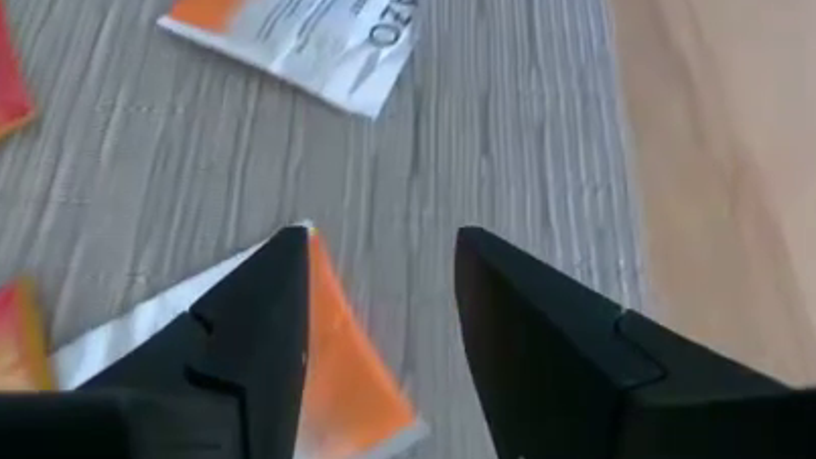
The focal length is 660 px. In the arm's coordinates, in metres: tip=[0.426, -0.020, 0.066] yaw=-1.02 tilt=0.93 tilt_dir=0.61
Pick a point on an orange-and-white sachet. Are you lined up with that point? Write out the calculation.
Orange-and-white sachet: at (329, 364)
Where the gripper would land, going straight down: (395, 363)
Gap right in the image ≈ -0.017 m
Gap up in the image ≈ 0.000 m
Image right, in the arm's axes = (cos(yaw), sin(yaw)) = (cos(-1.02), sin(-1.02)) = (0.523, -0.852)
Image up, in the arm's axes = (-sin(yaw), cos(yaw)) = (0.852, 0.523)
Move = gap right × image right + gap up × image up = -0.017 × (0.523, -0.852) + 0.000 × (0.852, 0.523) = (-0.009, 0.014) m
Target = tip + move = (0.426, -0.020) + (-0.009, 0.014) = (0.417, -0.006) m
Length of the move = √((-0.009)² + 0.014²) = 0.017 m
Lined up (within 0.02 m)? 0.017 < 0.02, so yes
